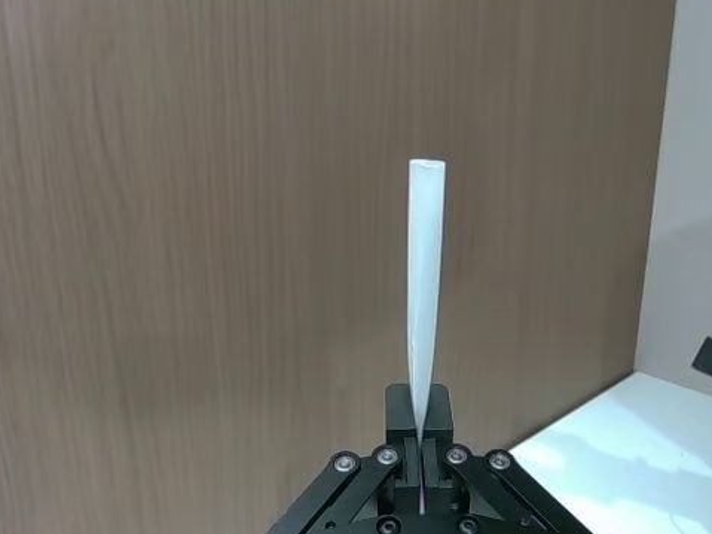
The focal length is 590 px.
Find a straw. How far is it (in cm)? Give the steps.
Location: (424, 299)
Endpoints: (426, 159), (426, 415)
Apparent span = 415 - 159 = 256 px
Actual span ≈ 6.9 cm
Depth = focal length × actual span / apparent span = 590 × 6.9 / 256 = 15.9 cm
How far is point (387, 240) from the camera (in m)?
0.451
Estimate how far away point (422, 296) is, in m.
0.156
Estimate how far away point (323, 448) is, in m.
0.452
